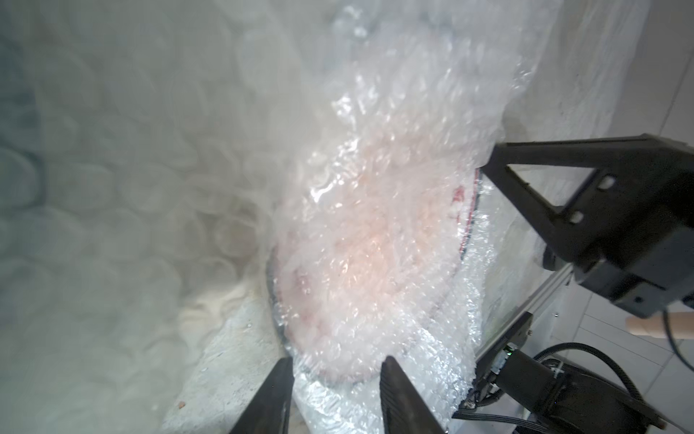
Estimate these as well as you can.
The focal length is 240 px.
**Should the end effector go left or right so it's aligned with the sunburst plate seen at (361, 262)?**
Right

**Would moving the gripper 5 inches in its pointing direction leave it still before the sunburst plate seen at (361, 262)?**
No

